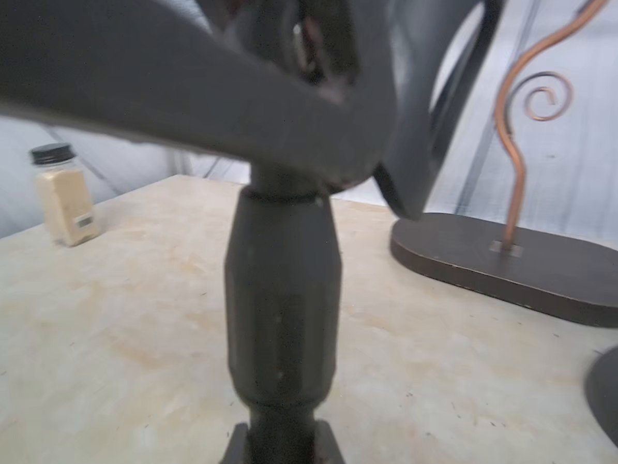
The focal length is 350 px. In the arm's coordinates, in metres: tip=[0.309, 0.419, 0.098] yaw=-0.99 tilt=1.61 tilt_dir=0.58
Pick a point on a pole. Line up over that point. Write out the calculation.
Pole: at (282, 320)
Spot straight below the gripper: (285, 430)
Offset right in the picture ≈ 0.002 m
Offset up in the picture ≈ -0.012 m, ignoring height (the point only appears above the landing spot because of the viewpoint)
Picture right, in the arm's axes = (cos(yaw), sin(yaw)) = (cos(-0.99), sin(-0.99)) = (0.549, -0.836)
Picture up, in the arm's axes = (-sin(yaw), cos(yaw)) = (0.836, 0.549)
Move = offset right × picture right + offset up × picture up = 0.002 × (0.549, -0.836) + (-0.012) × (0.836, 0.549) = (-0.009, -0.008) m
New position = tip + move = (0.309, 0.419) + (-0.009, -0.008) = (0.300, 0.411) m
Length of the move = √((-0.009)² + (-0.008)²) = 0.012 m
Lined up before the move (within 0.02 m)? 0.012 < 0.02, so yes
